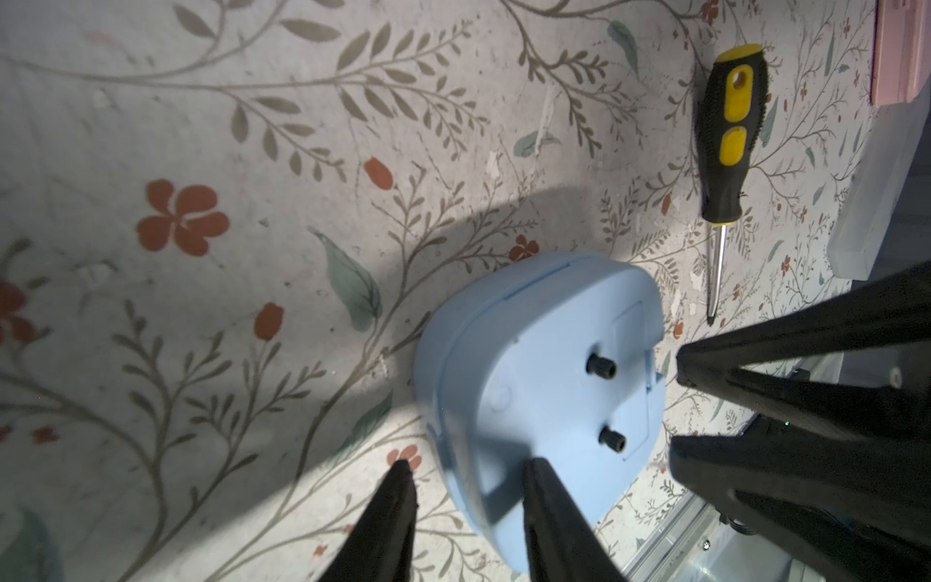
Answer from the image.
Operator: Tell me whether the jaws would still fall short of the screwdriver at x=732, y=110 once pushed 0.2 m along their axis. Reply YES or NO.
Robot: NO
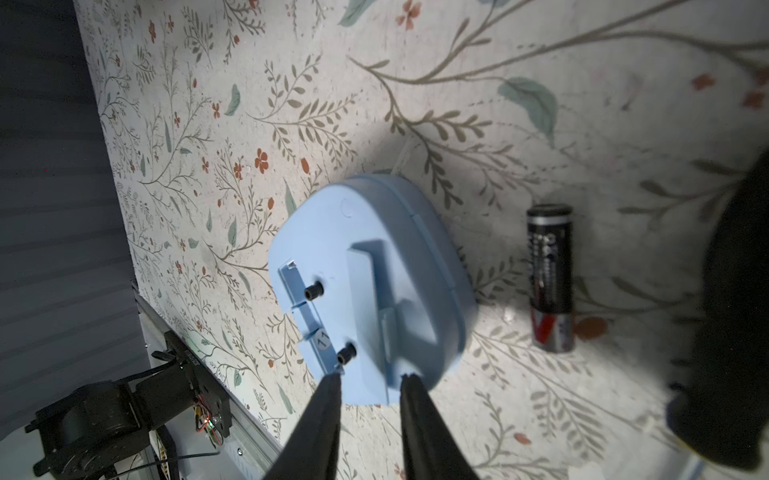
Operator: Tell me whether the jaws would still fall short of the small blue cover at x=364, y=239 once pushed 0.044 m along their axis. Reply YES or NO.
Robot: NO
